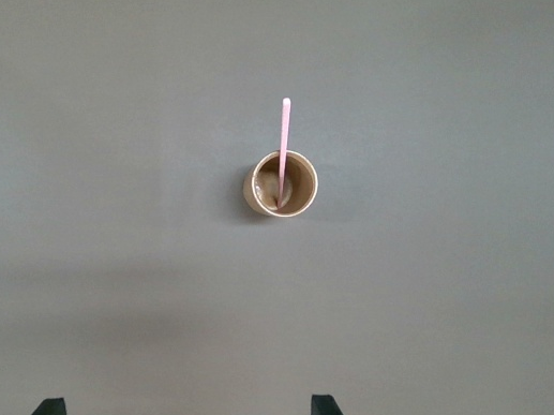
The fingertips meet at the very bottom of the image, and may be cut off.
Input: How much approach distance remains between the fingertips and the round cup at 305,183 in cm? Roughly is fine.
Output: 40
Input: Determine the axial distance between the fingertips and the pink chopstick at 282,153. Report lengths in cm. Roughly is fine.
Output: 35
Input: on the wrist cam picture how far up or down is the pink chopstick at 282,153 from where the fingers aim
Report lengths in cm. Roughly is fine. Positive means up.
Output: +14
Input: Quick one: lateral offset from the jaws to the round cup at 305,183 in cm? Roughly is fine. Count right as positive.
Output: +13
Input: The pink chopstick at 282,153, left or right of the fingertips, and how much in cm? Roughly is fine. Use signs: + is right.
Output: +9
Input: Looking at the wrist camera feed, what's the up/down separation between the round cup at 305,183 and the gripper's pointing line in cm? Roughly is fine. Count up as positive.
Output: +11
